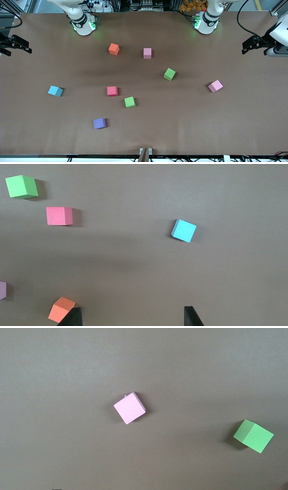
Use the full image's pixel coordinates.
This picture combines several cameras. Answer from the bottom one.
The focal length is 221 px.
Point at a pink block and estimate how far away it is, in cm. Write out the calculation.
Position in the image: (130, 408)
Endpoints: (119, 414), (140, 401)
Apparent size = √((140 - 119)² + (414 - 401)²) = 25 px
Real size ≈ 6.5 cm
Distance from the camera = focal length × real size / apparent size = 221 × 6.5 / 25 = 57.5 cm
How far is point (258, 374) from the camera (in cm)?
59.8
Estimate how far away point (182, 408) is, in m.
0.619
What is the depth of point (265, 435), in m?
0.564
